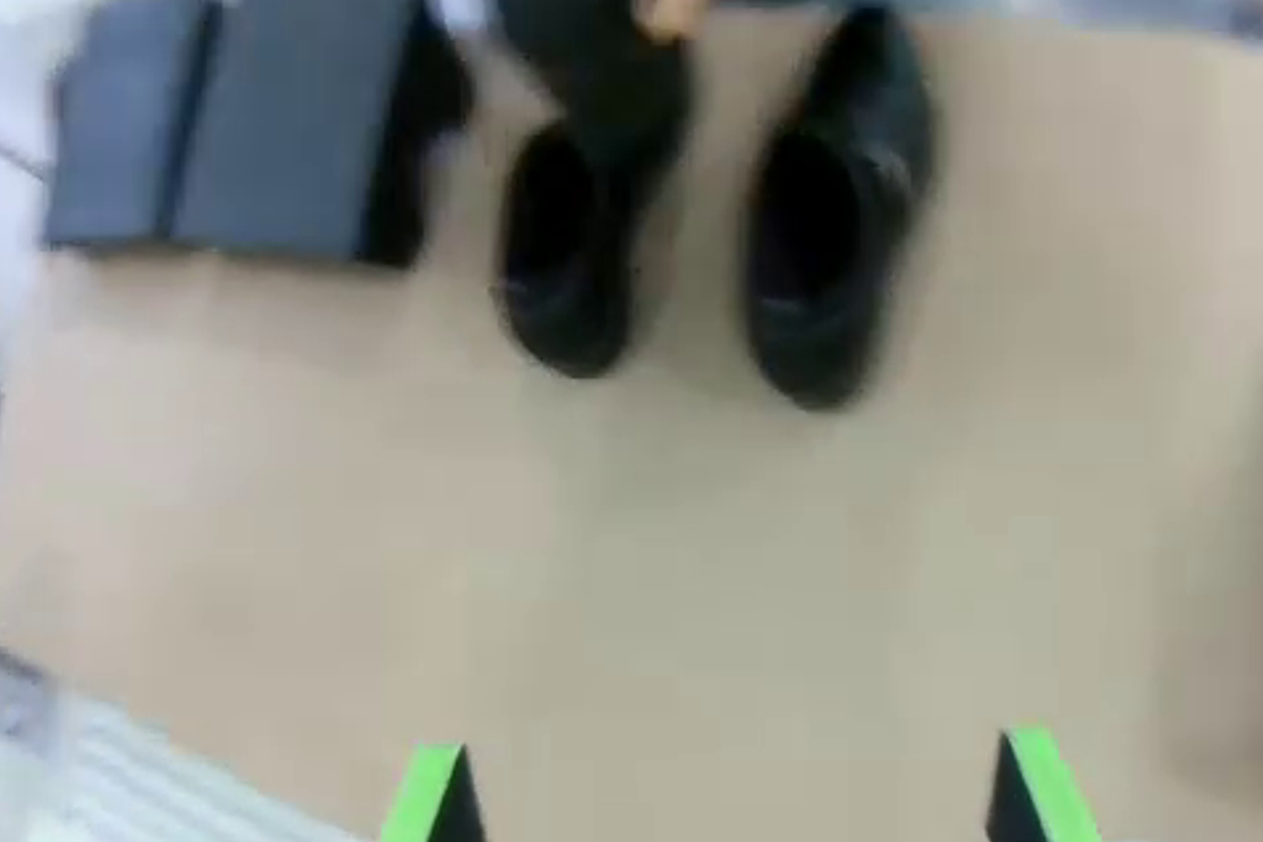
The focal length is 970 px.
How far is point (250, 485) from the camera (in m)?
0.646
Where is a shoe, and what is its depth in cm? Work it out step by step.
Pixel: (845, 173)
Edge pixels: (757, 180), (909, 229)
Span in pixels = sqrt((909 - 757)^2 + (229 - 180)^2) = 160 px
Physical span: about 8.4 cm
Distance = focal length * physical span / span in pixels = 970 * 8.4 / 160 = 50.9 cm
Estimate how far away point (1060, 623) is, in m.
0.475
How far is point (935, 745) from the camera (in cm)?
47.7
